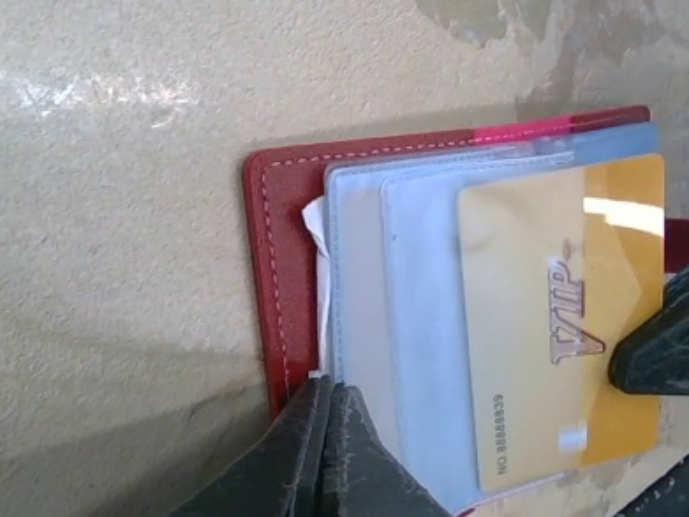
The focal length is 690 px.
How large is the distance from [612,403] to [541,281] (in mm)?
43

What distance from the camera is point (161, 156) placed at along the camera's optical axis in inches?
4.93

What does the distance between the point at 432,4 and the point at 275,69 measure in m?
0.051

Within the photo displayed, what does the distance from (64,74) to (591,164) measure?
0.370 feet

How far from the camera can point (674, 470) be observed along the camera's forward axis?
0.965ft

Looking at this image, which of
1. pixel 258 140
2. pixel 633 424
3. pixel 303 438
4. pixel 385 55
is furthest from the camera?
pixel 633 424

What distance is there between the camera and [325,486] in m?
0.090

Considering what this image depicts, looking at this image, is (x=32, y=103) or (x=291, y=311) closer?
(x=32, y=103)

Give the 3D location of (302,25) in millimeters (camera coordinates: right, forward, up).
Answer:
(-9, 143, 48)

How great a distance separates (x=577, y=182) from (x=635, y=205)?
17 mm

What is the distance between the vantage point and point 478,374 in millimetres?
162

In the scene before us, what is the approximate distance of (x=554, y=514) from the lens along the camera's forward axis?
228mm

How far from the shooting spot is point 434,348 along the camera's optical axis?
156mm

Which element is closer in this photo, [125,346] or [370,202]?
[125,346]

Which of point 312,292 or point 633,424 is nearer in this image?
point 312,292

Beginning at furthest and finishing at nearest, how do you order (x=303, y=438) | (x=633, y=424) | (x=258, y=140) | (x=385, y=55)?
(x=633, y=424) > (x=385, y=55) > (x=258, y=140) > (x=303, y=438)

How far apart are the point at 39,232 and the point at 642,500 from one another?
10.04 inches

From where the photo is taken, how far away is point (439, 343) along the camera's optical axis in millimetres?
156

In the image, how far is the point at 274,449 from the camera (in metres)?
0.102

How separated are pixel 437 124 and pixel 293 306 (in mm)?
63

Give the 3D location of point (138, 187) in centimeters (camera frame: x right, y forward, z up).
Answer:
(-3.6, 12.3, 1.2)

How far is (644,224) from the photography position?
6.54 inches

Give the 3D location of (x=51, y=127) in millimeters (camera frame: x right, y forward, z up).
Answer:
(-47, 113, 21)
